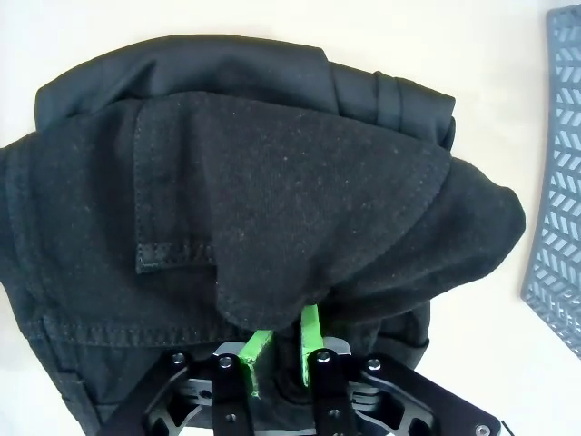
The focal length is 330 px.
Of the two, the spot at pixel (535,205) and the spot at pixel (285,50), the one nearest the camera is the spot at pixel (285,50).
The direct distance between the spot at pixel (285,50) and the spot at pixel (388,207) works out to 3.1 inches.
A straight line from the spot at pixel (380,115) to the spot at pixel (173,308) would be 4.9 inches long.
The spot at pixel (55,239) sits 4.9 inches from the camera.
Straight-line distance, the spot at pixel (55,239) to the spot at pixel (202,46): 4.3 inches.
